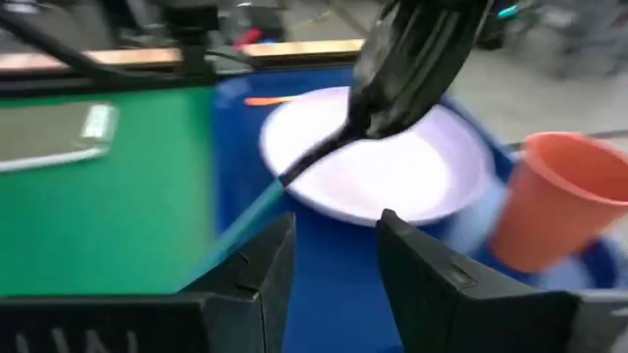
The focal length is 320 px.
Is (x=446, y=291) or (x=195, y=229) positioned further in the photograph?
(x=195, y=229)

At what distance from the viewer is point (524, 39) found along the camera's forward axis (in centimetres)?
318.2

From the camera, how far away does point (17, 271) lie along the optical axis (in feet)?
0.88

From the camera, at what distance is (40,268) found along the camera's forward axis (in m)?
0.27

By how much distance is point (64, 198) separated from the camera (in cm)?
33.0

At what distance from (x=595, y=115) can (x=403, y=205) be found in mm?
2679

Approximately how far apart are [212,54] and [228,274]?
530mm

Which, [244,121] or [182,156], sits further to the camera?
[244,121]

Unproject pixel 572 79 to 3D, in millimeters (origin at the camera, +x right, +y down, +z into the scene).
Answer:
(2152, -776, 2613)

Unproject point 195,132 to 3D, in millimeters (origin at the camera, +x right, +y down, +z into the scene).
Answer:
(-157, -55, 430)

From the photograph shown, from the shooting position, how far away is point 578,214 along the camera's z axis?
0.735 feet

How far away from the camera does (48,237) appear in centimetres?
29.3

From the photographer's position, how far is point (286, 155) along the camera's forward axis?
370 mm

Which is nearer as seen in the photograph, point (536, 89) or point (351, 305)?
point (351, 305)

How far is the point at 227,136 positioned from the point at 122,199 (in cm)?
14.4

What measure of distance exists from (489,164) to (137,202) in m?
0.41

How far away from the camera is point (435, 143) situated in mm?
410
